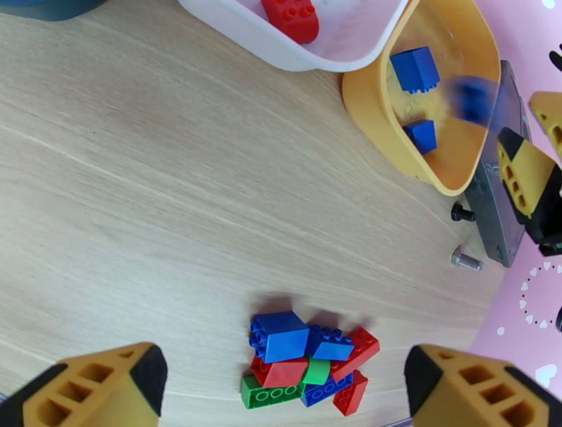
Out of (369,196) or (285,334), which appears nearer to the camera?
(285,334)

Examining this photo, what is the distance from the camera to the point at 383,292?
0.319 metres

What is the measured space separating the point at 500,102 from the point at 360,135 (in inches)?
8.72

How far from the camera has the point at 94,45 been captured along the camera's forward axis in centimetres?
14.1

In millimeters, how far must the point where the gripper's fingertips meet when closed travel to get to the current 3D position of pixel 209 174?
150

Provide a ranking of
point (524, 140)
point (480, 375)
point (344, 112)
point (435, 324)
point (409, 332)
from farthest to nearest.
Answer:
point (435, 324) > point (409, 332) > point (344, 112) > point (524, 140) > point (480, 375)

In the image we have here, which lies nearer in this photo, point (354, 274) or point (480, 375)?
point (480, 375)

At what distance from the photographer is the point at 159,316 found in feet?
0.689

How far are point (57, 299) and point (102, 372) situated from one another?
0.507 feet

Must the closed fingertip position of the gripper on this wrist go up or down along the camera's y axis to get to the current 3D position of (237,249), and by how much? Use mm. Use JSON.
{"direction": "up", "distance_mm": 25}

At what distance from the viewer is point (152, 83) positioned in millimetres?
170

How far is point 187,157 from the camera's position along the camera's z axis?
0.639ft

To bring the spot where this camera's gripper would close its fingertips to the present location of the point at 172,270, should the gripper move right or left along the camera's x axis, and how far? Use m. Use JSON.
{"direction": "left", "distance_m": 0.085}

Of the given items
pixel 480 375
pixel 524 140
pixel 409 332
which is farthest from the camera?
pixel 409 332

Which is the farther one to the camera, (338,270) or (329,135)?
(338,270)

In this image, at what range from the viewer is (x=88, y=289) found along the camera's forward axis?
18.0 centimetres

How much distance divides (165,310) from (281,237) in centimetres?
11.2

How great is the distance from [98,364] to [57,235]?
14.4 cm

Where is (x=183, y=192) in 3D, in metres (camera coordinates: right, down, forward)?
(-0.070, -0.019, 0.199)

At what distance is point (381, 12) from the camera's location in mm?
177

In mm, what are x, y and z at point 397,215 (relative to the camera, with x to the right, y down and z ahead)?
(122, -4, 299)

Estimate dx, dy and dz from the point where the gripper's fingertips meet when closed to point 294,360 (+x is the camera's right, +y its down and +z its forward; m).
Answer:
(0.008, 0.079, 0.155)

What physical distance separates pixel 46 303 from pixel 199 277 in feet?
0.445

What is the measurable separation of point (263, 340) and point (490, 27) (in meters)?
0.611

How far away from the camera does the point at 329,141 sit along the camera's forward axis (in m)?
0.241

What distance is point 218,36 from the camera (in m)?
0.180

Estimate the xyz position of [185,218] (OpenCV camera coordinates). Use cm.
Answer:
(-7.0, -0.1, 20.4)
